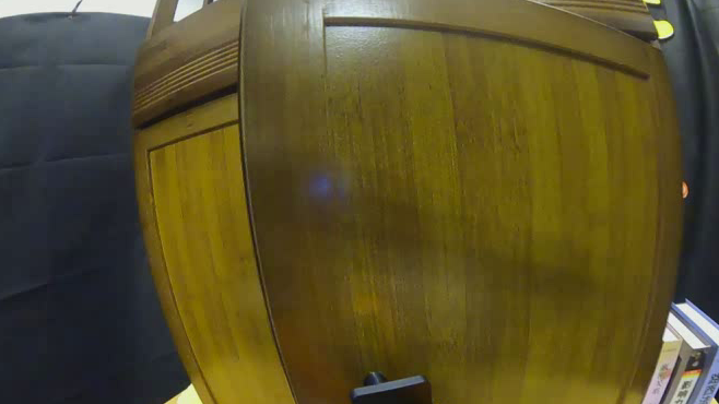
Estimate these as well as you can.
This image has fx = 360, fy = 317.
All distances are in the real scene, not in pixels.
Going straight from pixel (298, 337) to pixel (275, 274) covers 3.6 centimetres.
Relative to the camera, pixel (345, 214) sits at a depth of 15.1 centimetres.
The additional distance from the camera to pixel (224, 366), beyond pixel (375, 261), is 22.4 centimetres.
